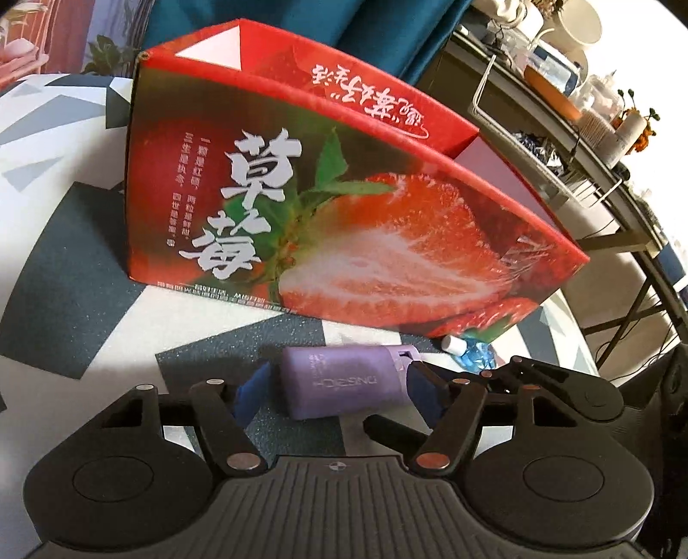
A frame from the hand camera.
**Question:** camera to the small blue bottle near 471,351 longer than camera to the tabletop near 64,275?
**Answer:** yes

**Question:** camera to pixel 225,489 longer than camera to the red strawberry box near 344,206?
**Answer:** no

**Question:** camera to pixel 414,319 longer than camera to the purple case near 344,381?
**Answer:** yes

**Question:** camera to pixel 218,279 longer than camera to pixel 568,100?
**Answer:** no

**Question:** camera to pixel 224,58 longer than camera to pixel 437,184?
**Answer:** yes

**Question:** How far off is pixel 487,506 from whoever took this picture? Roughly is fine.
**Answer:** around 0.04m

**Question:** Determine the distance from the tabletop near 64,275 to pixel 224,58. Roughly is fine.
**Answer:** around 0.19m

